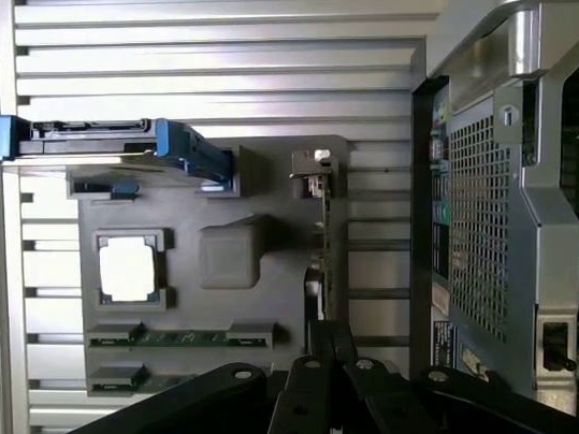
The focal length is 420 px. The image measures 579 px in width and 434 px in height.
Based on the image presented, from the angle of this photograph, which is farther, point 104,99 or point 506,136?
point 104,99

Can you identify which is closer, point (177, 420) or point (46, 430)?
point (177, 420)

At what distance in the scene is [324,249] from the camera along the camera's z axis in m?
0.257

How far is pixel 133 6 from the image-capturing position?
0.342m

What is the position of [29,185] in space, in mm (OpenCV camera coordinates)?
(-217, -27, 354)

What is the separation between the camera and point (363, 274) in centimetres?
34.3

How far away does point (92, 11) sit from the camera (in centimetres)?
34.4

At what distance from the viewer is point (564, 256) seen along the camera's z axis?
165mm

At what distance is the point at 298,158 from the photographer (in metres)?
0.212

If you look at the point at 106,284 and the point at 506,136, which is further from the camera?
the point at 106,284

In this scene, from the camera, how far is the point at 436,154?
0.301 metres

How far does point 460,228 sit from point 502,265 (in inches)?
2.50

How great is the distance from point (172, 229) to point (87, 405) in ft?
0.564

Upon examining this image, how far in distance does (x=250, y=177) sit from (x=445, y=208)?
14.7 centimetres

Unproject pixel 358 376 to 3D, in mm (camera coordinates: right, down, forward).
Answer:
(17, 39, 103)

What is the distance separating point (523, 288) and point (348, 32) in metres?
0.241

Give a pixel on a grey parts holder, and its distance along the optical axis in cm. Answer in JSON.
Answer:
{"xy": [190, 316], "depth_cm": 34.3}

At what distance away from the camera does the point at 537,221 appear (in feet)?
0.547
